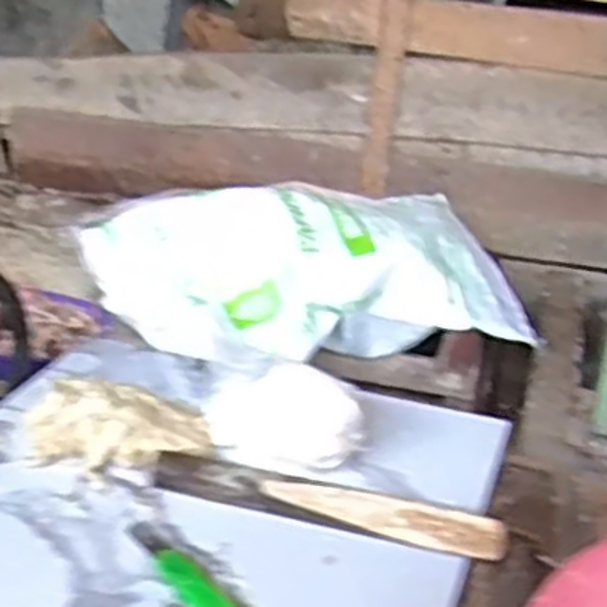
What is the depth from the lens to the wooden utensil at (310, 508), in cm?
80.7
